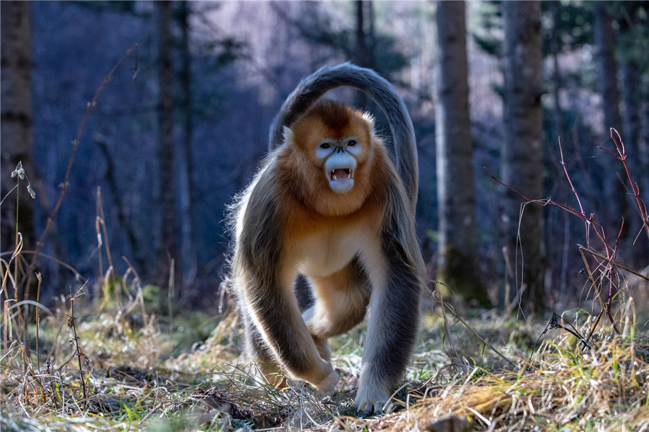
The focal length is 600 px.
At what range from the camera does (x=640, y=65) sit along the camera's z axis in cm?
1024

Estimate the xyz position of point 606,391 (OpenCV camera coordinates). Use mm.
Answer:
(839, 524, 1802)

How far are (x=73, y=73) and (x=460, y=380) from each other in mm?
24890

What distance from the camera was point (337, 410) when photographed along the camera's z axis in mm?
2447

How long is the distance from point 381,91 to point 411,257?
3.28ft

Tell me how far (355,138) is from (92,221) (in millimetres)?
22167

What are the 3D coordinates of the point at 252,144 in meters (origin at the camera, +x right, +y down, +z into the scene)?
(-2.81, -2.77, 23.47)

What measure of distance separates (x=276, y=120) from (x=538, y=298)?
276cm

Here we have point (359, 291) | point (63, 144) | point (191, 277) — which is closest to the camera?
point (359, 291)

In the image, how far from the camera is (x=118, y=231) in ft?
55.8

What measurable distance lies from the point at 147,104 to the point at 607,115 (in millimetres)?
8217

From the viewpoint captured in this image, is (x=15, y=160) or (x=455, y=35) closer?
(x=15, y=160)

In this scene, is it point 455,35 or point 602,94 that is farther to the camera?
point 602,94

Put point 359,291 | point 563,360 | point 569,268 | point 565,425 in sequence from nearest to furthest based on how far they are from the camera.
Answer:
1. point 565,425
2. point 563,360
3. point 359,291
4. point 569,268

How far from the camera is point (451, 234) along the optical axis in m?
5.97

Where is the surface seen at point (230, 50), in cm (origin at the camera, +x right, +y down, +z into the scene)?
(-187, -329, 1201)

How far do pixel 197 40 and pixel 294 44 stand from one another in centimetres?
1243

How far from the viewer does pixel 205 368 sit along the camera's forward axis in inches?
142

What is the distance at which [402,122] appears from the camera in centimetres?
322

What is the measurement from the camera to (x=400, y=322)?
8.75 ft

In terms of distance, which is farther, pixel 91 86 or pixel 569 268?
pixel 91 86

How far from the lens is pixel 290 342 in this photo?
2762mm

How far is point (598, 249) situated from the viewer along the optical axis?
21.7 ft
